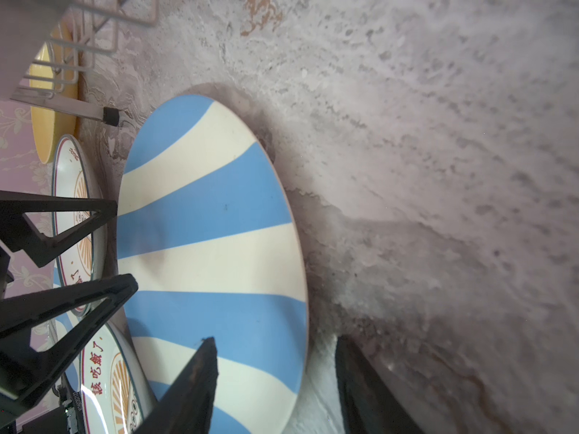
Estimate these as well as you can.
Q: Using the camera on my hand, how far up or down is the blue-and-white striped plate at pixel (209, 245) from where I point?
A: 7 mm up
Q: Suppose you drive the end effector forward by 30 mm. Would you still come up short of the blue-and-white striped plate at pixel (209, 245)?
(A) No (B) Yes
A: (B) Yes
Q: What lateral offset do the fingertips have to make up to be aligned with the blue-and-white striped plate at pixel (209, 245)?
(A) 37 mm right (B) 37 mm left
A: (B) 37 mm left
